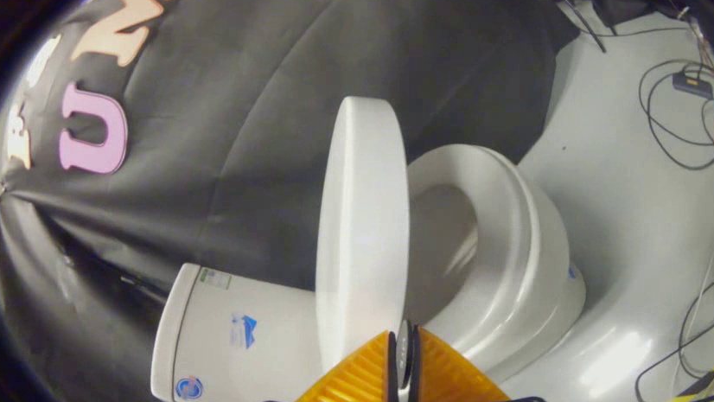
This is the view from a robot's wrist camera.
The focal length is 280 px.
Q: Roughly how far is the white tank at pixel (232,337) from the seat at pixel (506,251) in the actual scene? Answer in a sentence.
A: As the crow flies, the white tank at pixel (232,337) to the seat at pixel (506,251) is 46.4 cm.
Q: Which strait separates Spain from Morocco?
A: The Strait of Gibraltar separates Spain from Morocco.
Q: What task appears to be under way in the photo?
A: Moving the toilet lid
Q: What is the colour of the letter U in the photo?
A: Pink-purple
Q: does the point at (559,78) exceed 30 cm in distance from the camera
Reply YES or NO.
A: YES
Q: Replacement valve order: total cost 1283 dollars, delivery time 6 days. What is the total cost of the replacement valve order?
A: The total cost of the replacement valve order is 1283 dollars.
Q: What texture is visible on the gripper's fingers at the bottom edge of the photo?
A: Ridged
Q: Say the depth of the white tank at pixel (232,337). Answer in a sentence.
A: The distance from the camera to the white tank at pixel (232,337) is 41.3 cm.
